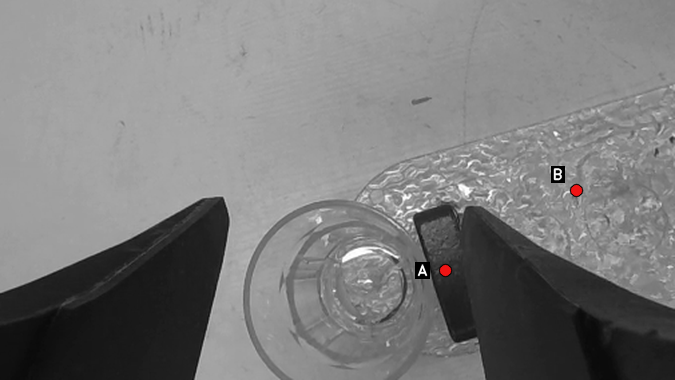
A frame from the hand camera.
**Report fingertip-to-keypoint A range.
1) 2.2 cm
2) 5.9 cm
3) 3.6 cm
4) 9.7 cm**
4

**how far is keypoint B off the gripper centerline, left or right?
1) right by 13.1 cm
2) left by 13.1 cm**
1

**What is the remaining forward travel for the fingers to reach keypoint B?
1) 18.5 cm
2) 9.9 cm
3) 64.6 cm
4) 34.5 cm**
2

